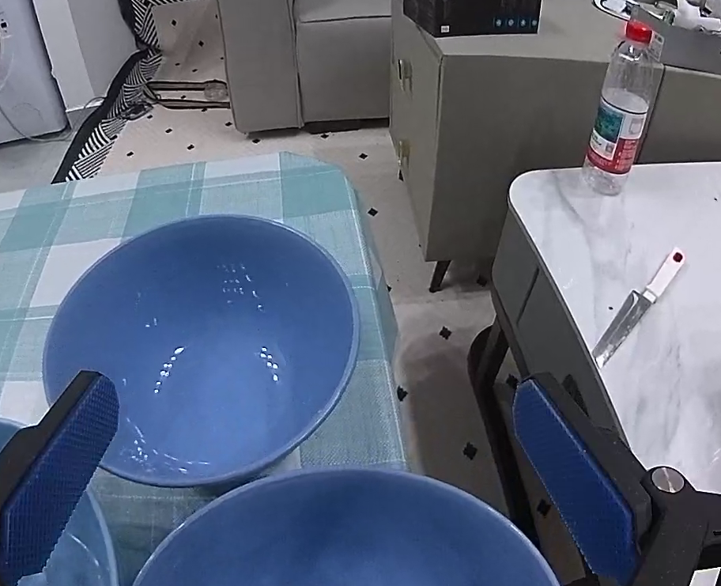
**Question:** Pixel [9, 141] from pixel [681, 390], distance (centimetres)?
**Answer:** I get 197.8 cm.

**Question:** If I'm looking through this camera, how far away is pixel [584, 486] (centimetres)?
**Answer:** The depth is 8.0 cm.

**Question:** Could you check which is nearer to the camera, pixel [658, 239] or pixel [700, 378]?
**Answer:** Pixel [700, 378] is nearer the lens.

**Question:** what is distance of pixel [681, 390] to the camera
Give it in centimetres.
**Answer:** I'd estimate 38.4 cm.

